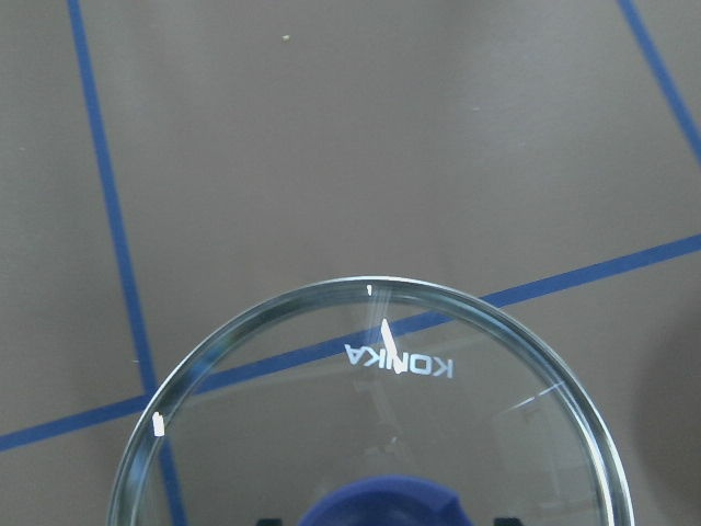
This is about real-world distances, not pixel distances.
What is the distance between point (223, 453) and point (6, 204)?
243mm

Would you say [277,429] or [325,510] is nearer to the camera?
[325,510]

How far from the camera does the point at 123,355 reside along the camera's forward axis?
1.131 feet

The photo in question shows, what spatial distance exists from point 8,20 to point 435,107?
343mm

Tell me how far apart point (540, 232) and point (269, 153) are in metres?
0.194

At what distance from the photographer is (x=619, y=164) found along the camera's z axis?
13.50 inches

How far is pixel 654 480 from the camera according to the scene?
1.008 feet

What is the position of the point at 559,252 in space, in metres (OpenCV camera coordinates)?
(0.138, -0.008, 0.336)

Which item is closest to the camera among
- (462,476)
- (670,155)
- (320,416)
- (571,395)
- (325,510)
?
(325,510)

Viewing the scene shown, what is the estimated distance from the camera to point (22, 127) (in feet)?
1.250

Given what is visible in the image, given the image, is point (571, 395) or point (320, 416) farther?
point (320, 416)

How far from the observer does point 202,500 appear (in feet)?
1.044

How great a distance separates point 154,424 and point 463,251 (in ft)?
0.719

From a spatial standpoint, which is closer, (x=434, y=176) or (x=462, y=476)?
(x=462, y=476)

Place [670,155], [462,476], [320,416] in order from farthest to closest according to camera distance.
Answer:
[670,155] > [320,416] > [462,476]

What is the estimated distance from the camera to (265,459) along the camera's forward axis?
0.315m

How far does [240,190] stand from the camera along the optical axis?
35.9 centimetres

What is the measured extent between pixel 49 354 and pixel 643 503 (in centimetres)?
39.5

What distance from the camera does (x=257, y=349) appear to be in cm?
33.6

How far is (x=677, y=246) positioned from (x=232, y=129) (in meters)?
0.313

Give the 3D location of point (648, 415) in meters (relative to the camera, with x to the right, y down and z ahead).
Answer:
(0.185, 0.093, 0.314)

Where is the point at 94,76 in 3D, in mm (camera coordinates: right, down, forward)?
(-194, -143, 384)

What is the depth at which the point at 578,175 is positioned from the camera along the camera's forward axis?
13.53 inches
